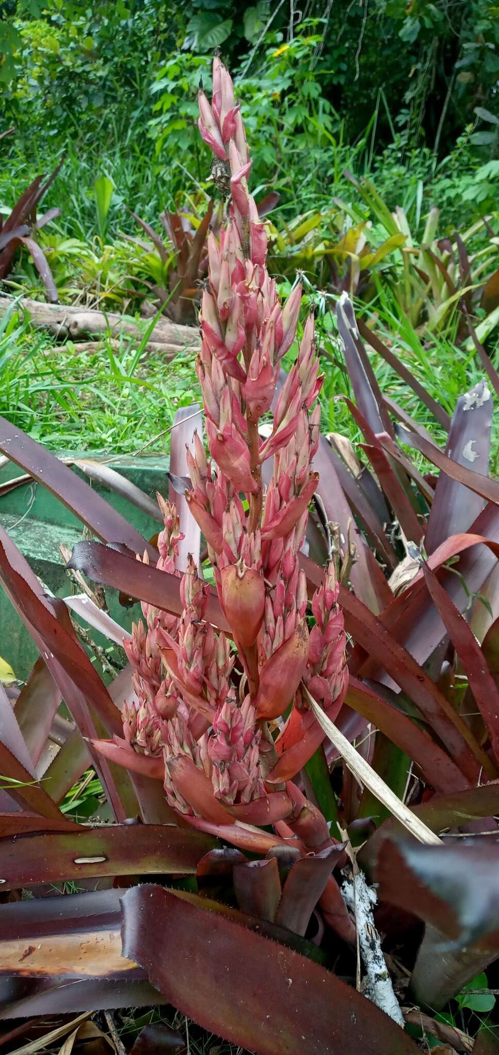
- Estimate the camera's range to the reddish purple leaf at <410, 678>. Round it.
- approximately 0.86 m
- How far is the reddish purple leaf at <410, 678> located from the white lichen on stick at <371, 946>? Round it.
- approximately 0.23 m
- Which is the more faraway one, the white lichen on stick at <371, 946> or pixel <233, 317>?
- the white lichen on stick at <371, 946>
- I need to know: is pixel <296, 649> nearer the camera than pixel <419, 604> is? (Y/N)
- Y
